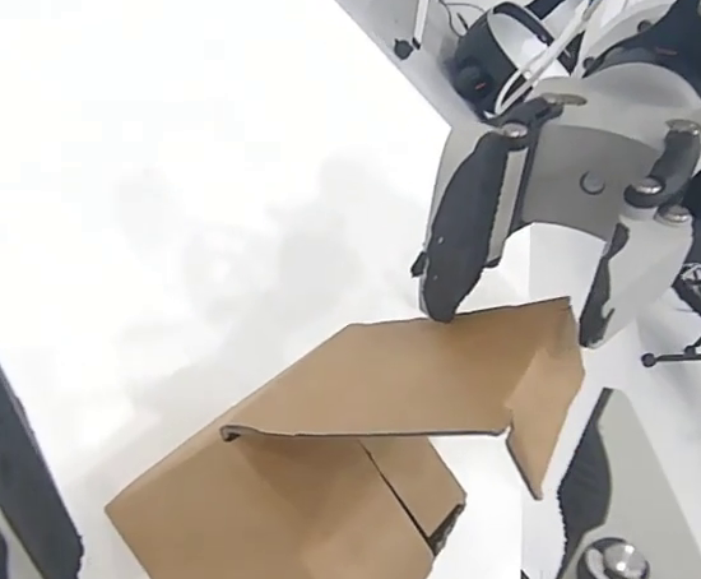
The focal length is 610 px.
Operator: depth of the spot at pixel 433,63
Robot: About 2638 mm.
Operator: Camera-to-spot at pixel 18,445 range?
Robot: About 92 mm.
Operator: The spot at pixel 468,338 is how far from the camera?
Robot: About 183 mm.
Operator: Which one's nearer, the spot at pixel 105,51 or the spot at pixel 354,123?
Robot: The spot at pixel 105,51.
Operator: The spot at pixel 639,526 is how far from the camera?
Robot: About 92 mm.
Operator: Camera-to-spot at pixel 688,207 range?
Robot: About 194 mm.
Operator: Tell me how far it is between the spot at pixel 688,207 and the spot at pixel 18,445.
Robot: About 193 mm.
